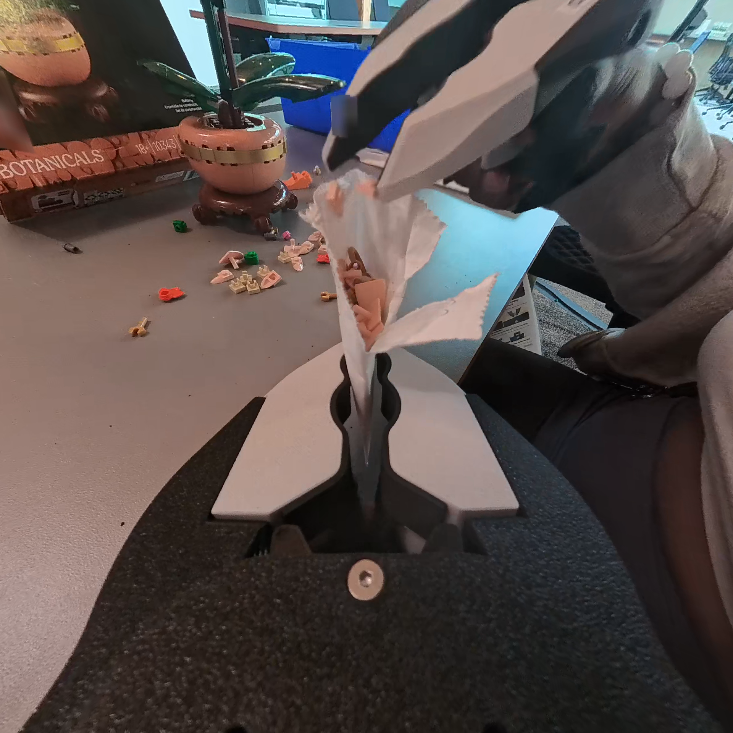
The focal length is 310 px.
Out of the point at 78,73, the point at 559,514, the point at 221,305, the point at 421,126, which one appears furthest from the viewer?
the point at 78,73

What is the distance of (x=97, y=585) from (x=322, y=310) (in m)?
0.168

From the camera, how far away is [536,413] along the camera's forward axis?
0.314 m

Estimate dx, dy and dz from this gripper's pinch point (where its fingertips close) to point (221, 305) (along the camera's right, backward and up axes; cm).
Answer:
(-9.8, -6.4, 3.2)

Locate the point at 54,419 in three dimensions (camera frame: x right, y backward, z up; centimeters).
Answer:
(-14.6, -14.4, -2.5)

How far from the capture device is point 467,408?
0.090 meters

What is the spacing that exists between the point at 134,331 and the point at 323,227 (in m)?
0.148

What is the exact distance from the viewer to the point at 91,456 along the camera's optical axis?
0.440ft

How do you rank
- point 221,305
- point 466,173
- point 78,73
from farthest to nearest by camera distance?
point 78,73, point 221,305, point 466,173

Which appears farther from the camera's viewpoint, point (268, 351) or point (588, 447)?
point (588, 447)

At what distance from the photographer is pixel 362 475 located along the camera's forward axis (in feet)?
0.454

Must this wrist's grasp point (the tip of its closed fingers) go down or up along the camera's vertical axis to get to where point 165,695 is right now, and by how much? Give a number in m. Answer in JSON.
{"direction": "down", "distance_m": 0.051}

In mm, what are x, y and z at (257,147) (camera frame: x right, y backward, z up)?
(-82, -233, 166)

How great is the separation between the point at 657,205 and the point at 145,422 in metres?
0.313

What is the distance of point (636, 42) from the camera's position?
10.1cm

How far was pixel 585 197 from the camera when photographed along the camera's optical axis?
0.193 meters

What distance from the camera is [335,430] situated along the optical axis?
8.3cm

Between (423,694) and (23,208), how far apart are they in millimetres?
389

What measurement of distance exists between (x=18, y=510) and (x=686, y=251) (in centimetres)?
37.5

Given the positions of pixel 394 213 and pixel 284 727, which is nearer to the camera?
pixel 284 727

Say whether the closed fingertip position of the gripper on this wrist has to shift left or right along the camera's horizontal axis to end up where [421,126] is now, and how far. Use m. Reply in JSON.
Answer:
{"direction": "right", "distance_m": 0.017}

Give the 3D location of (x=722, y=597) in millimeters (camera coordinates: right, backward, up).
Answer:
(161, -139, -104)

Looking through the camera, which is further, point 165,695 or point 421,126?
point 421,126

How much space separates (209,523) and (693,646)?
0.226 meters

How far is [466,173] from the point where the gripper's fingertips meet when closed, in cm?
10.9

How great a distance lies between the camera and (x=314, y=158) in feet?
1.421

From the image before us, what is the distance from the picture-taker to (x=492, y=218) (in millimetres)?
339
